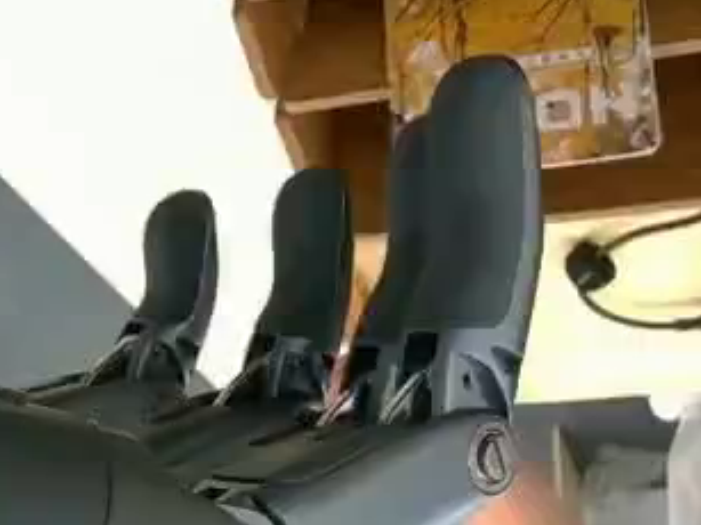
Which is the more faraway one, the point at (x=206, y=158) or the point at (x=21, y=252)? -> That would be the point at (x=21, y=252).
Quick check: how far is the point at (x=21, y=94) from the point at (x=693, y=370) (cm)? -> Looks like 40.9 cm.
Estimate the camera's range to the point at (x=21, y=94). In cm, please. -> About 40.5 cm.
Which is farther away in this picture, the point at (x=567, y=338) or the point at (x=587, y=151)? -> The more distant is the point at (x=567, y=338).
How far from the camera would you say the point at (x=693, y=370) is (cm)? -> Looks like 58.9 cm.
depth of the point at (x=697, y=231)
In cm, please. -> I'd say 46.0 cm.
